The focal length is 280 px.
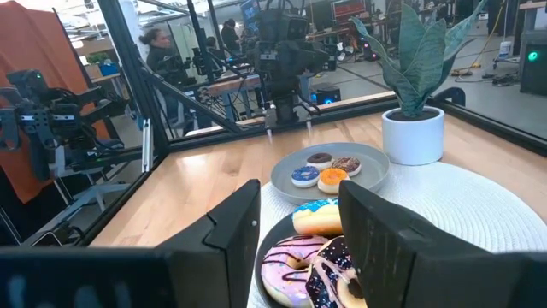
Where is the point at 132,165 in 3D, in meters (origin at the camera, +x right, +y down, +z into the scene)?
(-0.404, 0.030, 0.799)

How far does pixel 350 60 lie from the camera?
170.71 inches

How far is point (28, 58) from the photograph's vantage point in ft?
8.550

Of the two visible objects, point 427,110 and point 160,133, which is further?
point 160,133

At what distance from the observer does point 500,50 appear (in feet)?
11.535

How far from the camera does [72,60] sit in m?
3.127

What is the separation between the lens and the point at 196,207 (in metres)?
0.486

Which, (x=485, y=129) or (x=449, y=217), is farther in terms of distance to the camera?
(x=485, y=129)

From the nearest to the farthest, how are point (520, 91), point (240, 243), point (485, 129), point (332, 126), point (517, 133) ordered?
1. point (240, 243)
2. point (517, 133)
3. point (485, 129)
4. point (332, 126)
5. point (520, 91)

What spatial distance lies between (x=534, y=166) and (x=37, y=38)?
3778 millimetres

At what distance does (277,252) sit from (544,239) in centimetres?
26.6

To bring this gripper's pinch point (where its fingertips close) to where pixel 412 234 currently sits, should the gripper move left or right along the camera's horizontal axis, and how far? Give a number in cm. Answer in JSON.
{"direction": "right", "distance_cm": 2.3}

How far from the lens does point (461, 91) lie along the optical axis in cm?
64.6

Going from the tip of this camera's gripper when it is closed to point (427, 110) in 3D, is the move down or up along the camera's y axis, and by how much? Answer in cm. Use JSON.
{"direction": "up", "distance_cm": 9.5}

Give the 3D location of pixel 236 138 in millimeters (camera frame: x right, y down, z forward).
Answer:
(-103, -48, 790)

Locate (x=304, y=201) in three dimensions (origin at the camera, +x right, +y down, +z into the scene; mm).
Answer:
(46, 66, 396)

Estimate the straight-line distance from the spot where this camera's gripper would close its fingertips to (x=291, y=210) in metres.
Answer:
0.309

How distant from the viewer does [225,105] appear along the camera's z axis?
87.12 inches

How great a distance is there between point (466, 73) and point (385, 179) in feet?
13.342

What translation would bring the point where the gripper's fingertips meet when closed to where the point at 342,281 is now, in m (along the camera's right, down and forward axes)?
(0.045, 0.081, 0.109)

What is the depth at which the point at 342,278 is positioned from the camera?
0.219 metres

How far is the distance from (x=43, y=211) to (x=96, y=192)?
0.432m

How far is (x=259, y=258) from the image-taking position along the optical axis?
0.301 metres

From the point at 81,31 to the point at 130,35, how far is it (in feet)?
11.152

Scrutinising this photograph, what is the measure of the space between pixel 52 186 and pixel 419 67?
3.168 metres

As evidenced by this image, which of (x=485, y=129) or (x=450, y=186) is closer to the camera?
(x=450, y=186)

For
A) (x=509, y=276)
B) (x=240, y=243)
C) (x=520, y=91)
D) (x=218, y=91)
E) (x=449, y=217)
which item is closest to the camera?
(x=509, y=276)
